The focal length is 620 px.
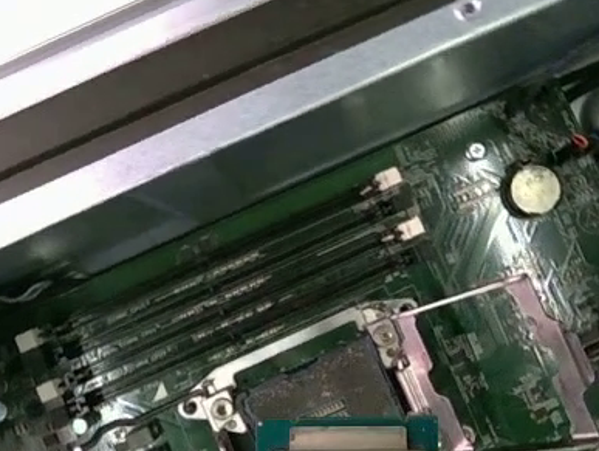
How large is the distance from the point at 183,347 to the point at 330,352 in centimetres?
5.9

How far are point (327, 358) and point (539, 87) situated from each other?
0.139 m

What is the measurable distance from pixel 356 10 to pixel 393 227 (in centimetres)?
14.6

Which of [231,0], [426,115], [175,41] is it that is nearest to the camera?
[175,41]

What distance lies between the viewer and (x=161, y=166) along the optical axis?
97 mm

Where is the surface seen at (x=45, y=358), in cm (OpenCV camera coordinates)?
(-9.5, 5.0, 22.9)

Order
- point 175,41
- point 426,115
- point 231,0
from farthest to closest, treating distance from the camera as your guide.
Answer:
point 231,0 > point 426,115 > point 175,41

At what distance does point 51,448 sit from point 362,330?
133 mm

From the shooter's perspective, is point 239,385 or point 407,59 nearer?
point 407,59

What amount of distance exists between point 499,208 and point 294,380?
0.353 feet

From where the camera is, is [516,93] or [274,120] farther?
[516,93]

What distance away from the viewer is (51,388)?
0.737ft

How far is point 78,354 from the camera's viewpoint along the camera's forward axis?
0.240 meters

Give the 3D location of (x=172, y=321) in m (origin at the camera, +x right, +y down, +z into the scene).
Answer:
(-0.050, 0.038, 0.244)

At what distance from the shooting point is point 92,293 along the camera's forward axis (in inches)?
9.65

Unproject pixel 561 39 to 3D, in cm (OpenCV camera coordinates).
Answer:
(8.5, -6.0, 19.9)

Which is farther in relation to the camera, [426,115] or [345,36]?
[426,115]

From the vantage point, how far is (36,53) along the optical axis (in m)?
0.275

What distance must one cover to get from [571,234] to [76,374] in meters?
0.205

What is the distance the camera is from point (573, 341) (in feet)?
0.621

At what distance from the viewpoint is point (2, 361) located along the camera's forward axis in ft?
0.802

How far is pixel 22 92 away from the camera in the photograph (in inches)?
10.77

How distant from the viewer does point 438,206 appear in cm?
24.8
